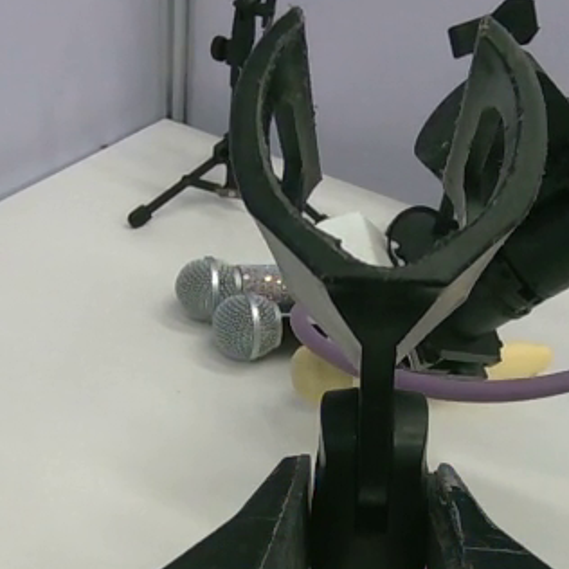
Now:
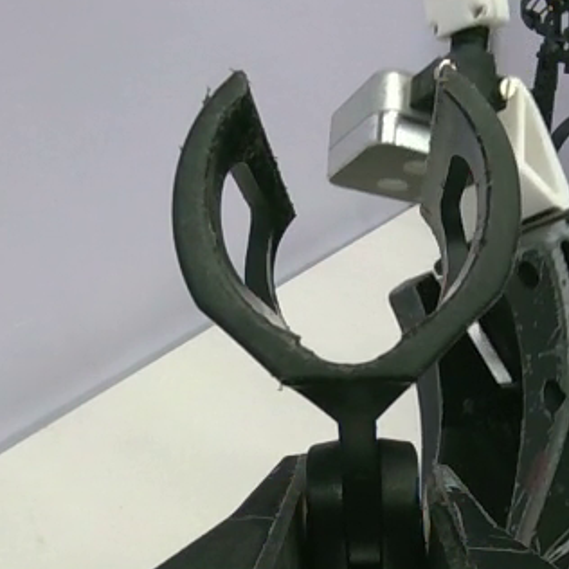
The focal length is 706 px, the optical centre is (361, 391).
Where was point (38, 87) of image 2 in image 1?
out of view
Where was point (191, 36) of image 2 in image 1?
out of view
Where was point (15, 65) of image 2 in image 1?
out of view
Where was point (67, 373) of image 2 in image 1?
out of view
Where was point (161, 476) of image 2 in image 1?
out of view
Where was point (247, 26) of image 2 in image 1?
out of view
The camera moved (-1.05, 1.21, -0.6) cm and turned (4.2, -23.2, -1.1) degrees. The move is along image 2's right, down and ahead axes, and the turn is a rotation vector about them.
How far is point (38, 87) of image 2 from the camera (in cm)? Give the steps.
In image 1: out of view, so can't triangulate
Depth ≈ 49.3 cm
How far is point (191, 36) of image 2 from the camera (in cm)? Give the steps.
In image 1: out of view, so can't triangulate
Depth ≈ 56.8 cm
